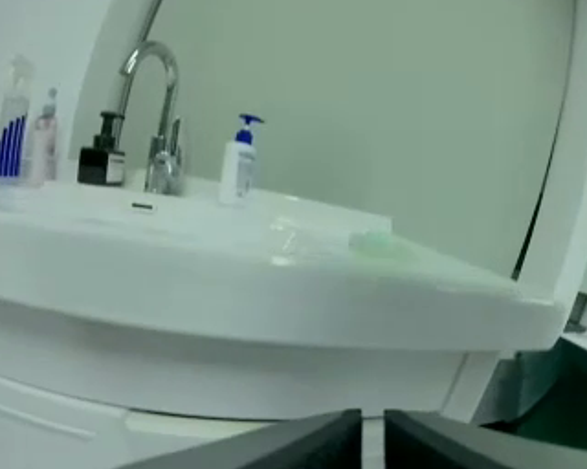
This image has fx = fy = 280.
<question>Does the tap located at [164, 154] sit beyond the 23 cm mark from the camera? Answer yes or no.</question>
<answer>Yes.</answer>
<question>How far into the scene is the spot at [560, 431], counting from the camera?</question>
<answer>Roughly 36.8 cm.</answer>
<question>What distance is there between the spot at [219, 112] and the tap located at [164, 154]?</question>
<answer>Roughly 29.3 cm.</answer>
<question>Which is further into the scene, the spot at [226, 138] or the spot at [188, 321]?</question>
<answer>The spot at [226, 138].</answer>
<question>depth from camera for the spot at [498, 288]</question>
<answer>Roughly 15.4 cm.</answer>
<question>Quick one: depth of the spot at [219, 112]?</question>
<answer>Roughly 75.6 cm.</answer>
